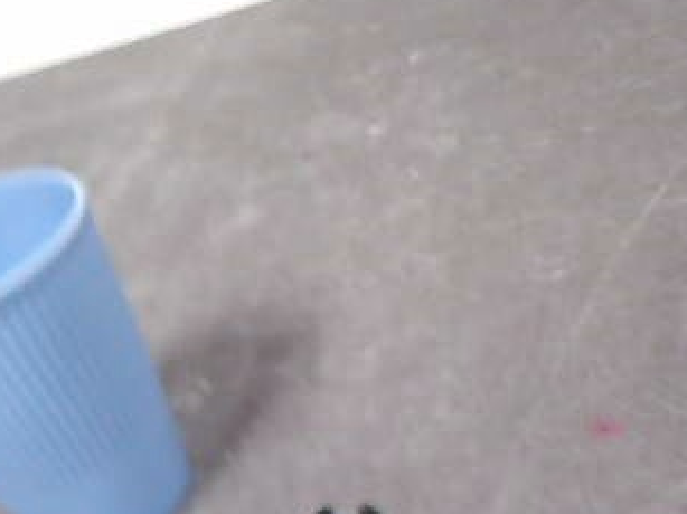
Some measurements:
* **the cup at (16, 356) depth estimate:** 27.2 cm.
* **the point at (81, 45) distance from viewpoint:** 80.6 cm.
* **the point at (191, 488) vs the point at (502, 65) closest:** The point at (191, 488).
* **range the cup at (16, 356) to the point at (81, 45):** 57.9 cm.
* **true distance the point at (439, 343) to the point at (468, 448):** 5.7 cm.
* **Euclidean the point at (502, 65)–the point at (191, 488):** 29.8 cm.
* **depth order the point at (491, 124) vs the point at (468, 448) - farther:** The point at (491, 124).
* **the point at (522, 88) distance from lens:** 50.7 cm.
